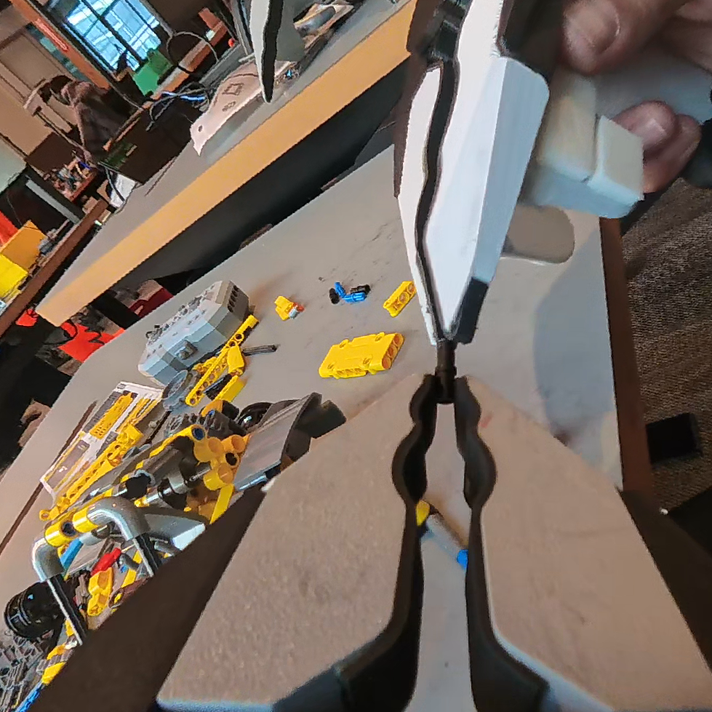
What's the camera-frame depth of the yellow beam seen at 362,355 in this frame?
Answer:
Roughly 13.1 inches.
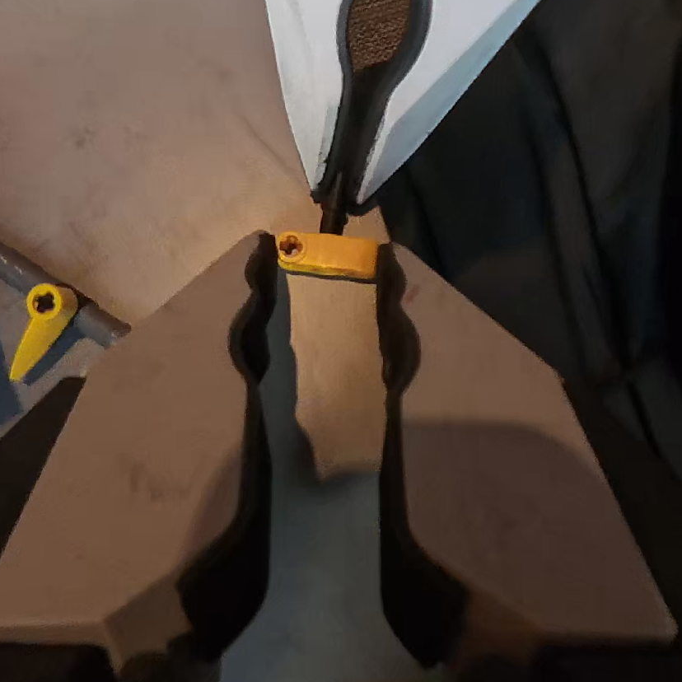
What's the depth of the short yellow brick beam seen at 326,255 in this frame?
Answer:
Roughly 5.7 inches.
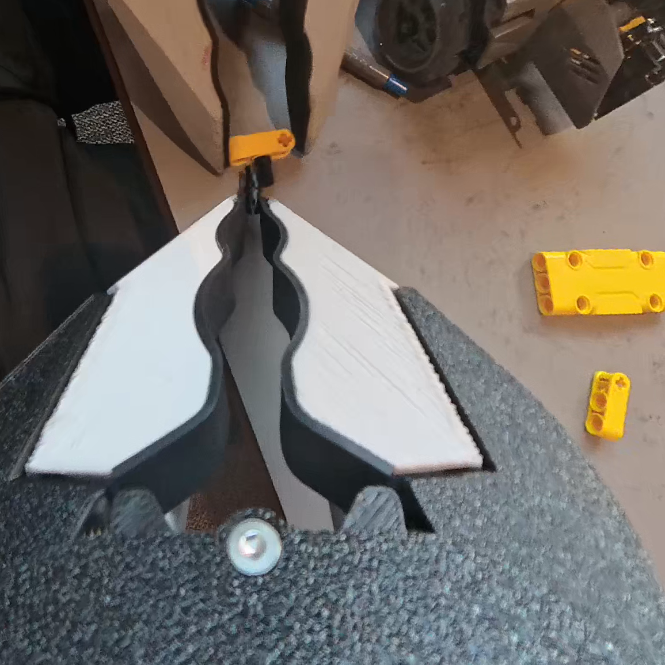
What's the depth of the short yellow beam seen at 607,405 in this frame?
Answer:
Roughly 7.4 inches.
